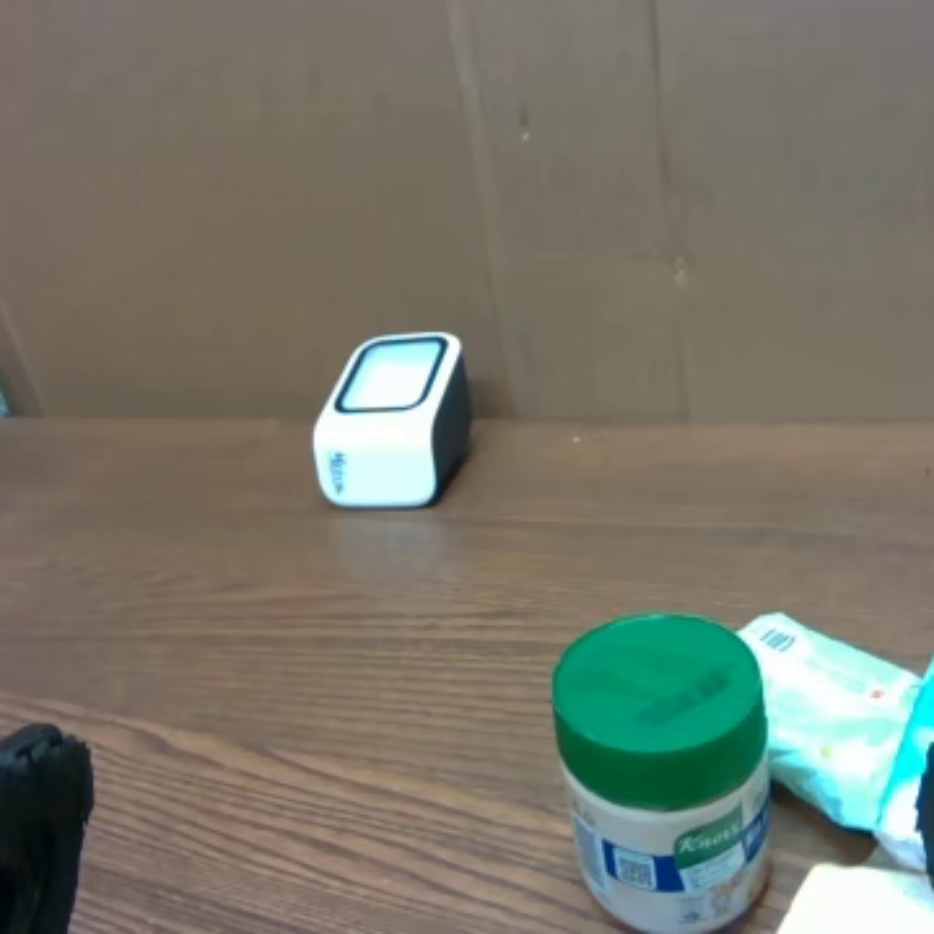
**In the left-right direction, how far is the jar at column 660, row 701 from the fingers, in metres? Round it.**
0.04 to the right

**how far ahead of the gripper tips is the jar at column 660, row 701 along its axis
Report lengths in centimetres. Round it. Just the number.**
13

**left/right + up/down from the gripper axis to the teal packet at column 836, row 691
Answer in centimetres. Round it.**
12 to the right, 14 down

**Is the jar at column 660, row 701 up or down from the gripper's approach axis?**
down

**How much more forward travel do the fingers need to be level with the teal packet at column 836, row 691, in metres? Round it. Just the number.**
0.19

